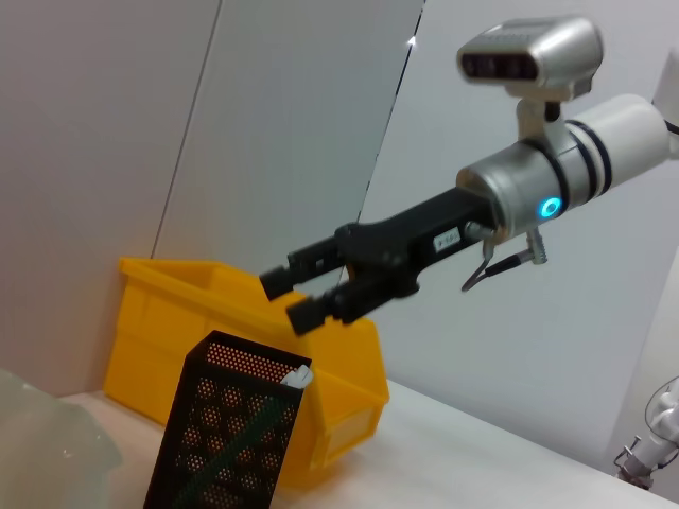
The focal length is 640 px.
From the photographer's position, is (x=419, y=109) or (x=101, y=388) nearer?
(x=101, y=388)

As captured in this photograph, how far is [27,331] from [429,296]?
546mm

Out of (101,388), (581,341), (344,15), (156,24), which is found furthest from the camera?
(581,341)

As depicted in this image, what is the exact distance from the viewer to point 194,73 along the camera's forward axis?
0.545 metres

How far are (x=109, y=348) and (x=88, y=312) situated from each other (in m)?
0.049

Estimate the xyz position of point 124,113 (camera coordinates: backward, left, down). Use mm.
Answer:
(-495, 158, -109)

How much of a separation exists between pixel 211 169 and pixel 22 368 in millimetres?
235

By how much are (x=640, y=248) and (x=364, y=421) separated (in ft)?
1.491

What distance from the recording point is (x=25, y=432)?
38.1 centimetres

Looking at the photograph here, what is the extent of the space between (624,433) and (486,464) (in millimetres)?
1775

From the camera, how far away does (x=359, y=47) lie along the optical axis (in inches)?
30.42

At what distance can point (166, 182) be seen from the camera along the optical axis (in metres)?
0.559

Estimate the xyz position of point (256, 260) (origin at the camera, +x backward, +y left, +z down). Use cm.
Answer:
(-72.8, 8.6, 0.4)

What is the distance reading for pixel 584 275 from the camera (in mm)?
822

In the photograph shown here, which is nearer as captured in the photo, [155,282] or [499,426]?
[155,282]

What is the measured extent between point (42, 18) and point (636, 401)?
7.515ft

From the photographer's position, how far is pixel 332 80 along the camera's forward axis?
0.745m

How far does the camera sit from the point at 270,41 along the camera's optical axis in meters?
0.621

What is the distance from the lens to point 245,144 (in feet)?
2.092

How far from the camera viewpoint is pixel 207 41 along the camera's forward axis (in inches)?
21.52

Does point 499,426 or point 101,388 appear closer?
point 101,388

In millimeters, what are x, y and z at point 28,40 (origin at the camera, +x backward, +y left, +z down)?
(-409, 191, -136)

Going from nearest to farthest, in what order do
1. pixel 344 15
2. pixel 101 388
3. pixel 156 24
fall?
pixel 156 24 < pixel 101 388 < pixel 344 15
